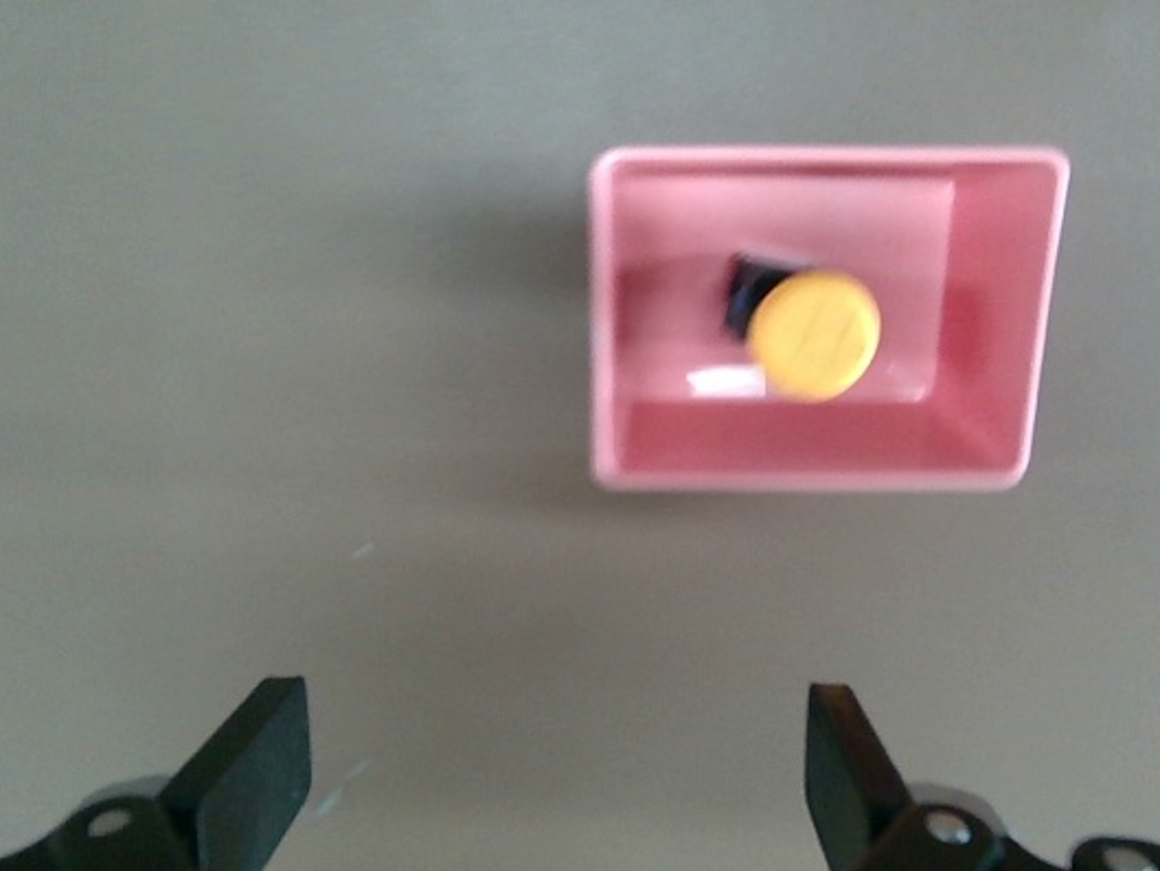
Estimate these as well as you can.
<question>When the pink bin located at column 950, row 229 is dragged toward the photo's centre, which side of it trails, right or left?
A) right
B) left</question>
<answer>A</answer>
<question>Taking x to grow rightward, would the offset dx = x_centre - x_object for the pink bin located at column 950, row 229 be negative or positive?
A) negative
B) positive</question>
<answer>A</answer>
